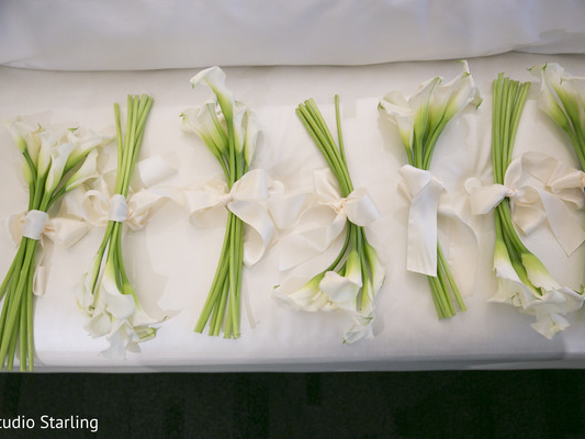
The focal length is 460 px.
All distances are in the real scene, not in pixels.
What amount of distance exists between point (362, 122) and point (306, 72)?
0.16 m

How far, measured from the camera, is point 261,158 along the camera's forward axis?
83 cm

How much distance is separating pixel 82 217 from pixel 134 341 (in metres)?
0.24

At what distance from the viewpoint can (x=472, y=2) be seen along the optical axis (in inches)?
31.7

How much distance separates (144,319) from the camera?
718 mm

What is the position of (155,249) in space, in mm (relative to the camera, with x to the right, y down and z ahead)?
(-238, 52, 804)

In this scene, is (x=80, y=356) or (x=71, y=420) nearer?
(x=80, y=356)

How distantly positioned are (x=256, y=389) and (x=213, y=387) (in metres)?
0.11

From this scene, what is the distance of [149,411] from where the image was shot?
3.74ft

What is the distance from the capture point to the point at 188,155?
2.81ft

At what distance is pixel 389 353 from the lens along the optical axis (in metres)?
0.75

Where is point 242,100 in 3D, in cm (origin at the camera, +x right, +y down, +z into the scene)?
(-10, -23, 89)

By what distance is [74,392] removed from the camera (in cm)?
116

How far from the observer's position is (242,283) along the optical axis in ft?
2.54

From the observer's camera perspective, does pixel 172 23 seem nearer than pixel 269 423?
Yes

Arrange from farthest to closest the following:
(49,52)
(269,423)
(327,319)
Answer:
(269,423)
(49,52)
(327,319)

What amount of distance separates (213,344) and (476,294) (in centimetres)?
44

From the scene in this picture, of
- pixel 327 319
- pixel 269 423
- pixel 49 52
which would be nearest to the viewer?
pixel 327 319

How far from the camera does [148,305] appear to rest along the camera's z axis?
0.78 m

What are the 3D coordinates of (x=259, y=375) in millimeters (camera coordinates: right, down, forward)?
(-81, 385, 1135)

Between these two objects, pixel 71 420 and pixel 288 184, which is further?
pixel 71 420

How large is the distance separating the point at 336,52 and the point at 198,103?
0.93 feet

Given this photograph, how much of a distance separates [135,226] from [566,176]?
74 cm
